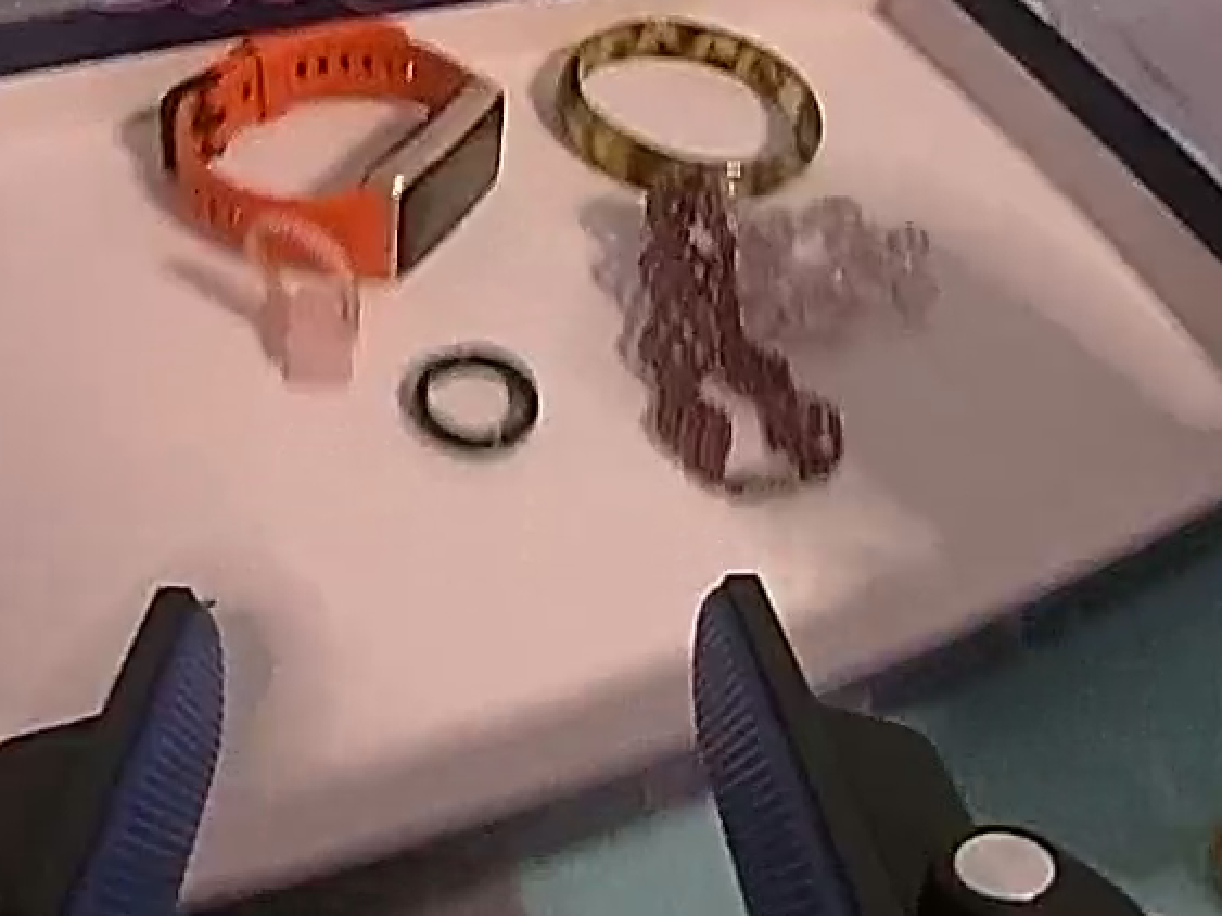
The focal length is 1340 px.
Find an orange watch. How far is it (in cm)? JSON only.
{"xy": [402, 202], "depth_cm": 24.4}
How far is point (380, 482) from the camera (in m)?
0.222
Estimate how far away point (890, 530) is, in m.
0.225
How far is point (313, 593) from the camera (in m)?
0.205
